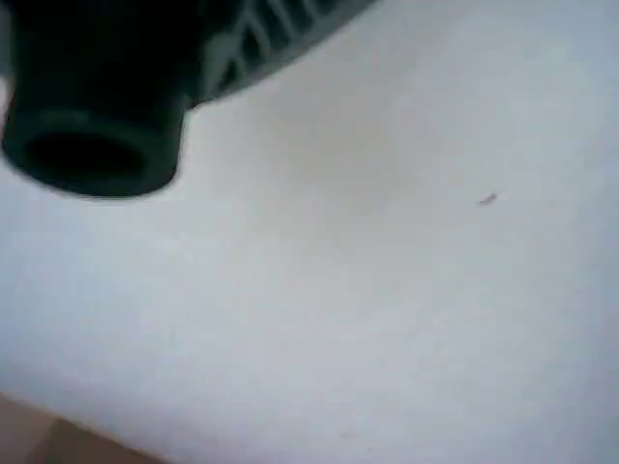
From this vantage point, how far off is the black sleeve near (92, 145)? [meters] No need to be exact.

0.07 m

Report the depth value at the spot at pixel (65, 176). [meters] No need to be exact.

0.07 m

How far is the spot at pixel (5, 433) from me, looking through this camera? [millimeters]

215 mm

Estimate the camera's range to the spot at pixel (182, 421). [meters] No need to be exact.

0.23 m

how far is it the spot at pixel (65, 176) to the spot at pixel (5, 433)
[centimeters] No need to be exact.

21 cm

